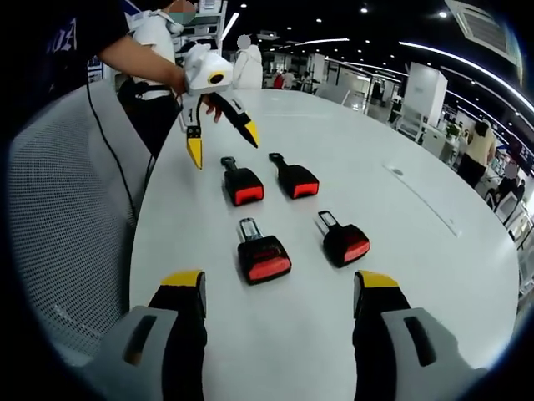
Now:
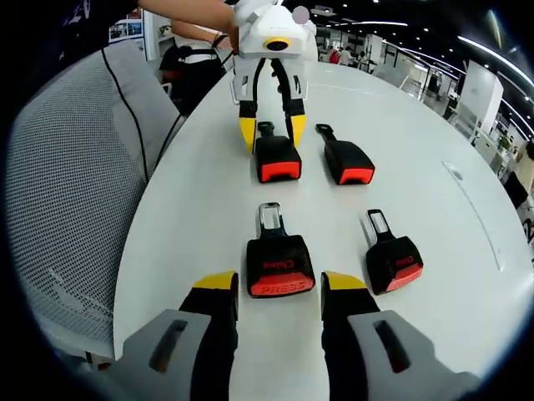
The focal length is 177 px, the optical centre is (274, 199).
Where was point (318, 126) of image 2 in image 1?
[270, 155]
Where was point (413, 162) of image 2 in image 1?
[354, 170]
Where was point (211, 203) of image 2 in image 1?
[199, 225]
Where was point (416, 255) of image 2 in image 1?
[361, 234]
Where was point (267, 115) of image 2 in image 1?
[227, 150]
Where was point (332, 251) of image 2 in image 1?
[298, 245]
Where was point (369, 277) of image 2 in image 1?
[330, 258]
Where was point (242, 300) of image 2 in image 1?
[242, 289]
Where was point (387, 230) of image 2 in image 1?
[335, 223]
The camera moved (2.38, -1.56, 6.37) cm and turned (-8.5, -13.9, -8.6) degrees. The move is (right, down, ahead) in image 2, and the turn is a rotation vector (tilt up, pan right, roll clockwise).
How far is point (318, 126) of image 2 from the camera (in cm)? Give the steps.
Match in image 1: (270, 155)
Lens distortion: too large to triangulate
Depth by eye ≈ 30.7 cm
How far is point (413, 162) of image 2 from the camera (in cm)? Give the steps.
Match in image 1: (354, 170)
Lens distortion: too large to triangulate
Depth by eye ≈ 27.8 cm
